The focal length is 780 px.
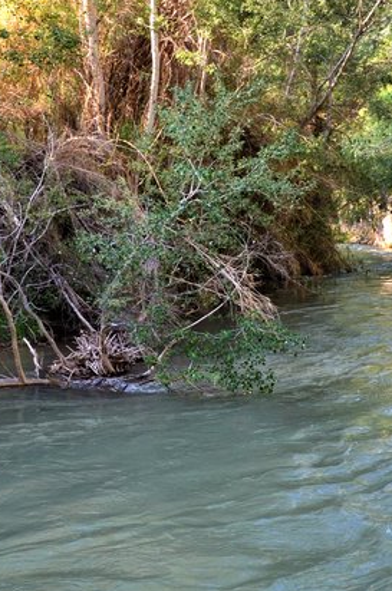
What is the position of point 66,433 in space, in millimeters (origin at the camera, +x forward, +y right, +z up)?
(7898, -1307, -1405)

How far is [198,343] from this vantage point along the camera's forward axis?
9635 mm

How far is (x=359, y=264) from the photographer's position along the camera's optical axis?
24.6 meters

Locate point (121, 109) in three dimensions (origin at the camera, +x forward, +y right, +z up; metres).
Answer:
(14.67, -1.37, 3.43)

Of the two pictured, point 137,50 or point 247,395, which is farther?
point 137,50

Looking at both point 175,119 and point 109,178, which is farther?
point 109,178

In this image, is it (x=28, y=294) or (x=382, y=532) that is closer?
(x=382, y=532)

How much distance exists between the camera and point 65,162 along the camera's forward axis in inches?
439

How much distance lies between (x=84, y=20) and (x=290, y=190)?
5768 millimetres

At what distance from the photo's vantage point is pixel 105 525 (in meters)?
5.53

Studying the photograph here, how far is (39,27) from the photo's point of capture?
13.2 m

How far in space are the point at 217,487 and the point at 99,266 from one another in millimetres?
5144

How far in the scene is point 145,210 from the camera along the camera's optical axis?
420 inches

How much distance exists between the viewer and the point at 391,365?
35.2ft

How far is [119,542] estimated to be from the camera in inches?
206

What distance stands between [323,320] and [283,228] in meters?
4.53

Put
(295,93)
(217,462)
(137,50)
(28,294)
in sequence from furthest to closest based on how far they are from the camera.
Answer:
(295,93), (137,50), (28,294), (217,462)

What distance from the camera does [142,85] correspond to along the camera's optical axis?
49.0 feet

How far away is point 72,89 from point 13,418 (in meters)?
7.45

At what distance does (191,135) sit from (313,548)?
19.2 ft

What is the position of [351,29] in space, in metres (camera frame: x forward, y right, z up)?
(16.83, 3.31, 5.66)

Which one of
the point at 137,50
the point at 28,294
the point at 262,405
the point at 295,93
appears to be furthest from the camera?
the point at 295,93

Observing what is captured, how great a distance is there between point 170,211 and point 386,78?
11.5 meters
